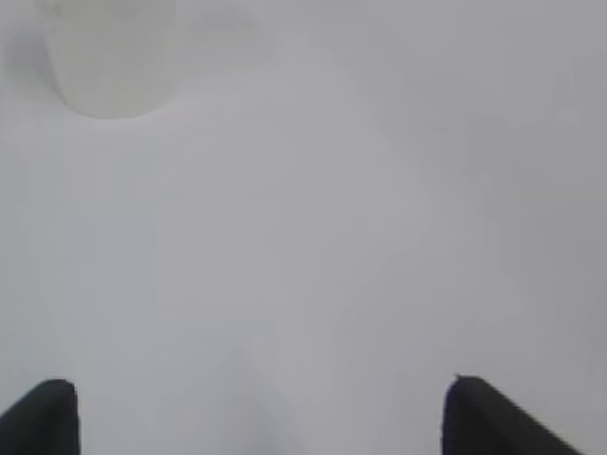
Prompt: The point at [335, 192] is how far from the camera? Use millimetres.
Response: 288 millimetres

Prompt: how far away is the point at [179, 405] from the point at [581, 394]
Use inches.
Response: 5 inches

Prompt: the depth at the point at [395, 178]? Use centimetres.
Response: 30 centimetres

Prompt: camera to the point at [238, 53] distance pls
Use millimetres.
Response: 363 millimetres

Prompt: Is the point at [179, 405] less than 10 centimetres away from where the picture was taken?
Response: no

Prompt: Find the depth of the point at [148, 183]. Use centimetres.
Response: 28 centimetres

